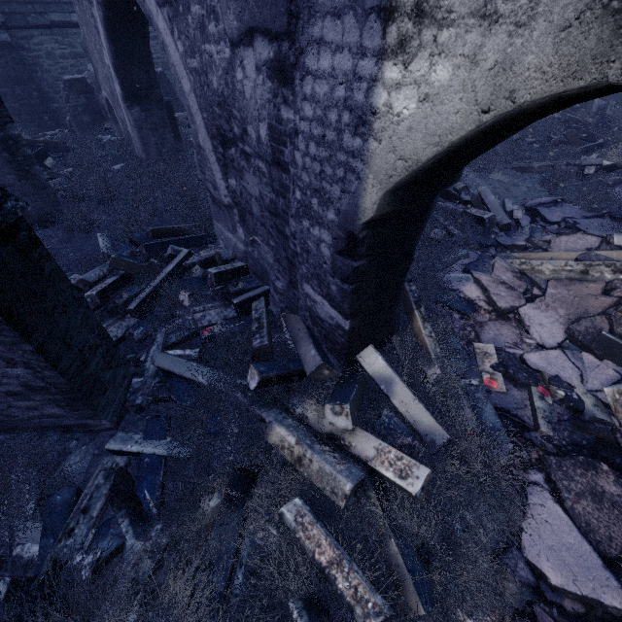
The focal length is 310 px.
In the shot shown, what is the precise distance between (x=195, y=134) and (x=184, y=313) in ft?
7.50

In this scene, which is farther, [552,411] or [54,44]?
[54,44]

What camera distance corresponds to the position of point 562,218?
19.6 ft

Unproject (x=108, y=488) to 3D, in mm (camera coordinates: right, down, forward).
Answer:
(-1705, 1493, 2617)

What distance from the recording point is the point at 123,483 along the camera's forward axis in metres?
2.64

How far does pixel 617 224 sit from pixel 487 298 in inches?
146

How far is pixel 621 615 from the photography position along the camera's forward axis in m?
2.06

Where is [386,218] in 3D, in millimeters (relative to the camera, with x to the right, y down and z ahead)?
(540, -666, 2230)

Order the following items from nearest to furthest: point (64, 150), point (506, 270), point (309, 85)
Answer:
point (309, 85)
point (506, 270)
point (64, 150)

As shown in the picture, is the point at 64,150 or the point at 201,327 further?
the point at 64,150

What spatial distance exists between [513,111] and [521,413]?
10.0 feet

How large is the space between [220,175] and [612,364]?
5123mm

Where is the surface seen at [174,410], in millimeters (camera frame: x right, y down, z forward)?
(-1351, 985, 3076)

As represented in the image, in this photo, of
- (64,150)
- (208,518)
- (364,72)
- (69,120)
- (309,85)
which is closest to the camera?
(364,72)

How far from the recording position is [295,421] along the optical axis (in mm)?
2869

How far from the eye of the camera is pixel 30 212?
589 cm

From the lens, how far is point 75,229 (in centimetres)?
601

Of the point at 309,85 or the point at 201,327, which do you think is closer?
the point at 309,85

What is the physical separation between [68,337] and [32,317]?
0.36 metres

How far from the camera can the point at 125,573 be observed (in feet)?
7.17

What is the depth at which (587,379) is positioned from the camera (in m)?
3.45

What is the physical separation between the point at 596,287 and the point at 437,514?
3.79 m

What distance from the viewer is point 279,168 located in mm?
2730
